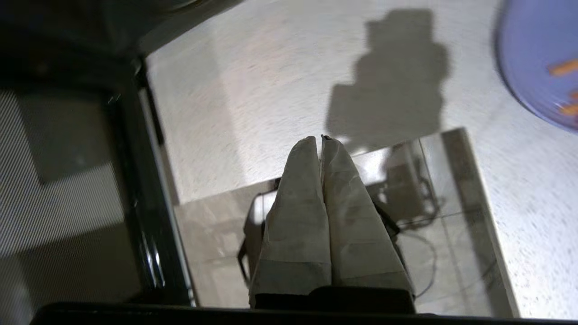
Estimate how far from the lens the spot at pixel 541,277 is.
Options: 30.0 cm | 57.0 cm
30.0 cm
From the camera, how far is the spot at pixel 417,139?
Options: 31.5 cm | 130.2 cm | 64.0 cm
31.5 cm
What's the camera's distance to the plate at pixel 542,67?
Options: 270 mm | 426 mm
270 mm
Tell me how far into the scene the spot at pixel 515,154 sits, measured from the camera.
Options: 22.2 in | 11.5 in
11.5 in
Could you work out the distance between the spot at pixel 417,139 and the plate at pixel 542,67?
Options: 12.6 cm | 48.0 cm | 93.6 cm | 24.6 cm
12.6 cm
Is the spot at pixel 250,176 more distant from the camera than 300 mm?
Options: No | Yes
Yes
